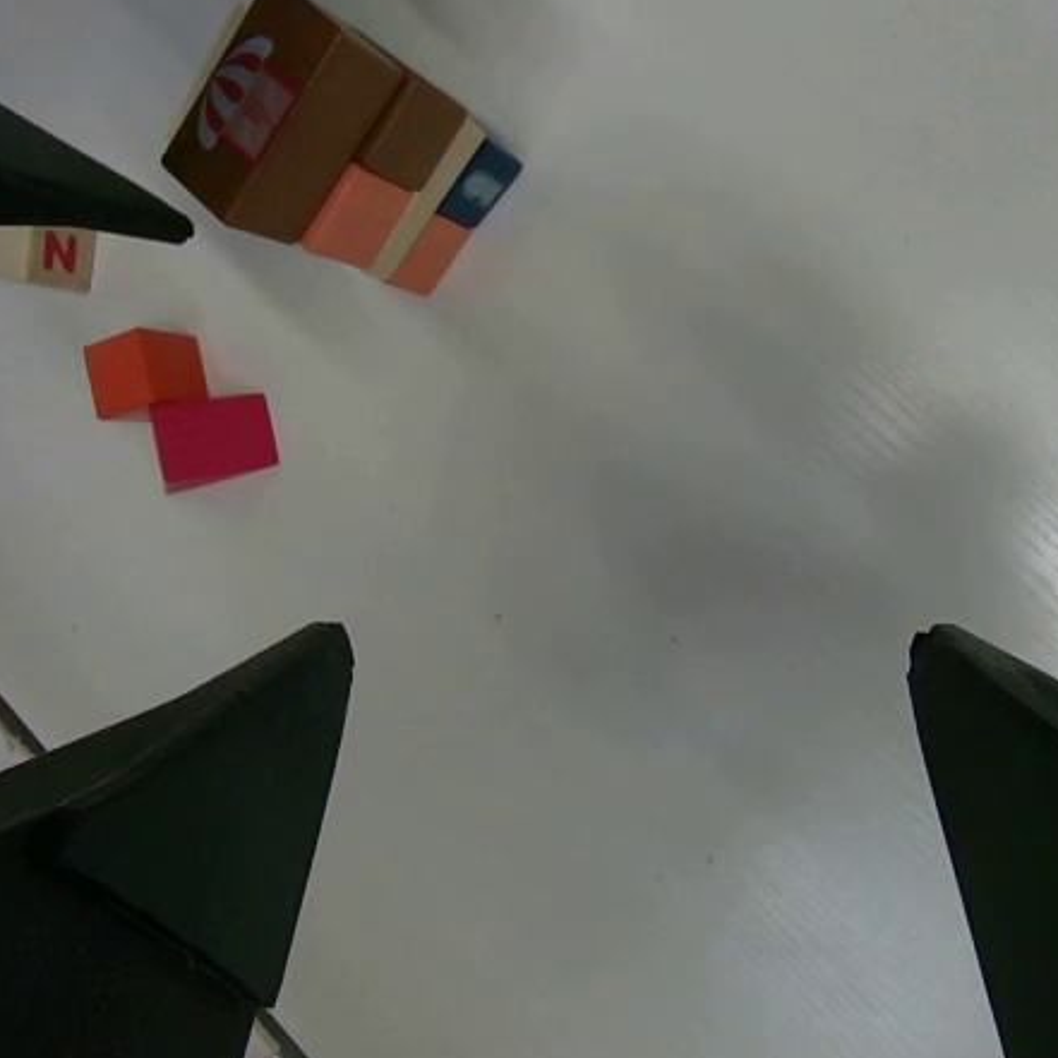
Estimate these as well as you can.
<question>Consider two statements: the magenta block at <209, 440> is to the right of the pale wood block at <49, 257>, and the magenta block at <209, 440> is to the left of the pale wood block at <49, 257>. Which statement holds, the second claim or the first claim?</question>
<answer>the first claim</answer>
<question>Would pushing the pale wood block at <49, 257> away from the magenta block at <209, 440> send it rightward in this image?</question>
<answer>no</answer>
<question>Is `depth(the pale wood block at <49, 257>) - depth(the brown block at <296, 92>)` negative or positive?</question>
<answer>positive</answer>
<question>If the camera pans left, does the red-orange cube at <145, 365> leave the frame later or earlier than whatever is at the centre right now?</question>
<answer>later</answer>
